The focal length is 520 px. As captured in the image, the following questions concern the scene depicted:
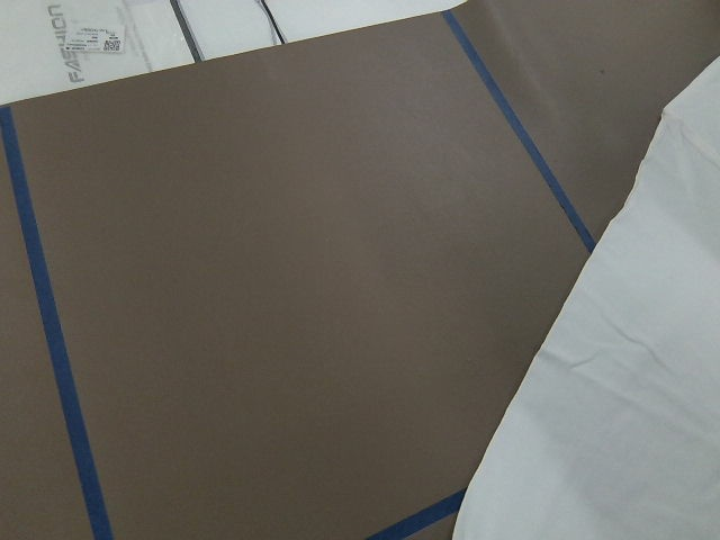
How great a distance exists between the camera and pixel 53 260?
1.200ft

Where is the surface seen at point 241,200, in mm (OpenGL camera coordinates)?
(-92, 56, -404)

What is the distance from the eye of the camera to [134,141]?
41.1 centimetres

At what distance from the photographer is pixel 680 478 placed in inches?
14.44

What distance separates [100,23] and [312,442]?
1.708 feet

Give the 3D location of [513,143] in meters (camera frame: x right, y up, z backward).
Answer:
(0.135, 0.115, -0.463)

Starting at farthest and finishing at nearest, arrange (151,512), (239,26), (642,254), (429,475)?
1. (239,26)
2. (642,254)
3. (429,475)
4. (151,512)

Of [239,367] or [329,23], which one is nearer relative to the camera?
[239,367]

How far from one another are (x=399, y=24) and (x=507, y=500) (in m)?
0.422

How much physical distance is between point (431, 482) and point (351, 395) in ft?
0.251

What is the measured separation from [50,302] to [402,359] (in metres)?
0.245

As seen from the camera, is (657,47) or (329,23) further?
(329,23)

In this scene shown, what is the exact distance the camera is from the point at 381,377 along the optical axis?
36.6 cm

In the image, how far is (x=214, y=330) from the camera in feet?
1.189

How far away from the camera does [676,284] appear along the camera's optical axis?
429 millimetres

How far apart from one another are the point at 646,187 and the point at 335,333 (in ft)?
1.014

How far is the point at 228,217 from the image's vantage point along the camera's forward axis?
0.397 meters

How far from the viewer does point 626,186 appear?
463 mm

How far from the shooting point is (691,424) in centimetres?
38.4

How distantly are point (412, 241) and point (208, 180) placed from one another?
0.543ft

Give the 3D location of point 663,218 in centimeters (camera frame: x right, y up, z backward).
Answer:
(26.2, 4.7, -45.3)

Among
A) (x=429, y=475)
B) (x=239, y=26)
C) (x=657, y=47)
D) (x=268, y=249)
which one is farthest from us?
(x=239, y=26)
